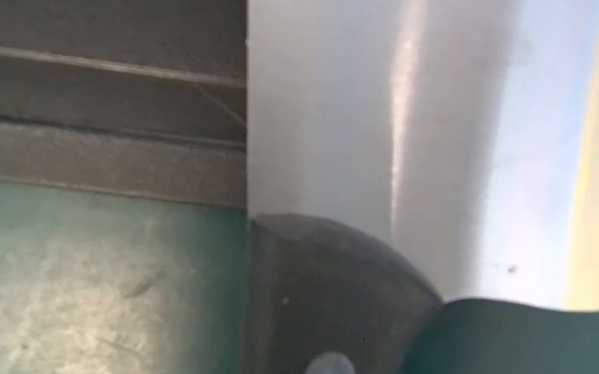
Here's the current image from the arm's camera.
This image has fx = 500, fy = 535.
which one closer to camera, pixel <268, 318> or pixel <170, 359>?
pixel <268, 318>

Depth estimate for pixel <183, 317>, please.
3.7 inches

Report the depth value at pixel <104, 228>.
3.6 inches

